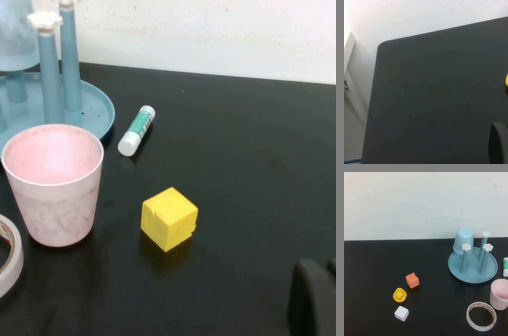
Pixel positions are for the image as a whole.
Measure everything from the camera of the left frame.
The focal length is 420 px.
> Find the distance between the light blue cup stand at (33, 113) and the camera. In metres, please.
0.483 m
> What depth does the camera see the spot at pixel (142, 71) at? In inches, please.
23.6 in
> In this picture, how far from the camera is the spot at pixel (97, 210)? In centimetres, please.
38.4 cm
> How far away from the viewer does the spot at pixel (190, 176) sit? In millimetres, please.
437 mm
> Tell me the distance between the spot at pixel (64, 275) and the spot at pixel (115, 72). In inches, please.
13.3 in
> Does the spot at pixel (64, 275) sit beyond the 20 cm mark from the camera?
Yes
